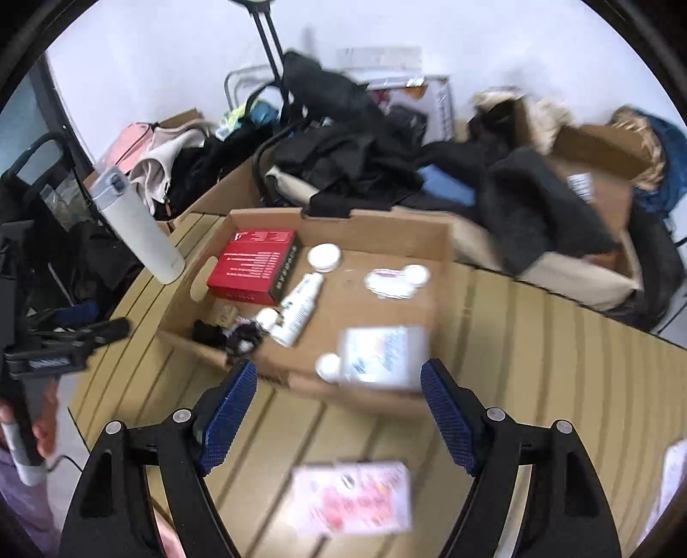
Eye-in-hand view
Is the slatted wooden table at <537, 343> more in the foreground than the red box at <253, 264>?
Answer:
Yes.
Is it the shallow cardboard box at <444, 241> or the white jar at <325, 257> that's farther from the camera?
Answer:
The white jar sits farther back.
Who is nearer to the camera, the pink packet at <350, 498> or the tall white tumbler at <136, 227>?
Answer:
Should be the pink packet.
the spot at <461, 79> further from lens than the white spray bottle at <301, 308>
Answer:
Yes.
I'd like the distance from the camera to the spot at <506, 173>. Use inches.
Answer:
Close to 10 in.
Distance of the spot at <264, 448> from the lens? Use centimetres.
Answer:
Roughly 23 cm from the viewpoint.
